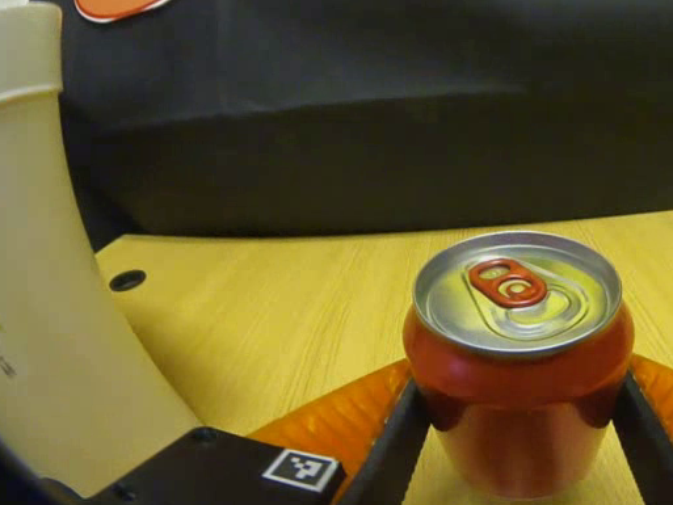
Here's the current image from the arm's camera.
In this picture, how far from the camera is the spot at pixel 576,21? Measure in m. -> Maybe 0.300 m.
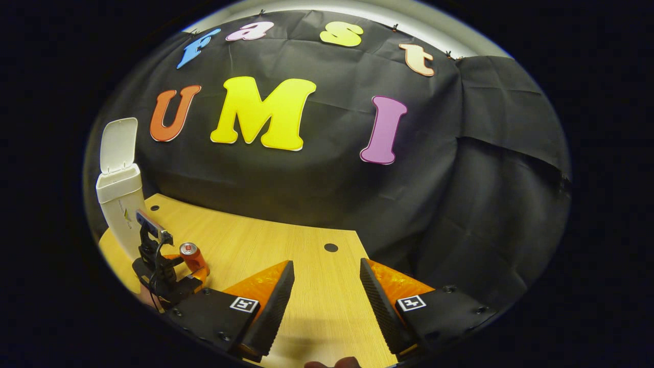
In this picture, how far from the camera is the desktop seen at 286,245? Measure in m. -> Maybe 0.559 m.
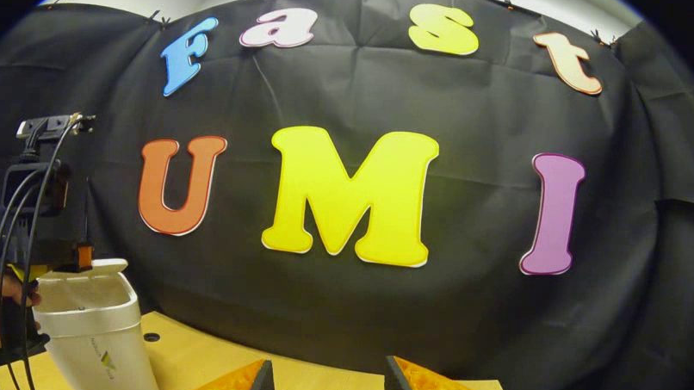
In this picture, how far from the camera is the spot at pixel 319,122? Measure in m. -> Maybe 0.608 m.
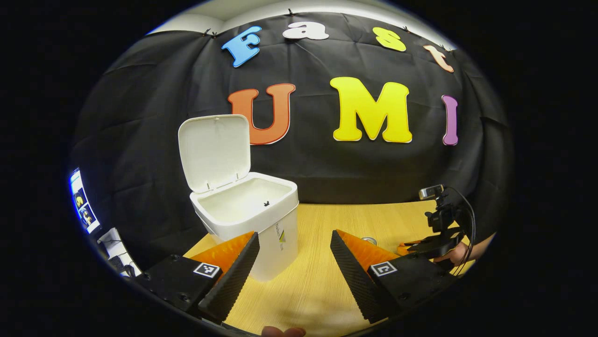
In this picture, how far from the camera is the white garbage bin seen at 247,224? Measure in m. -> Maybe 0.217 m.
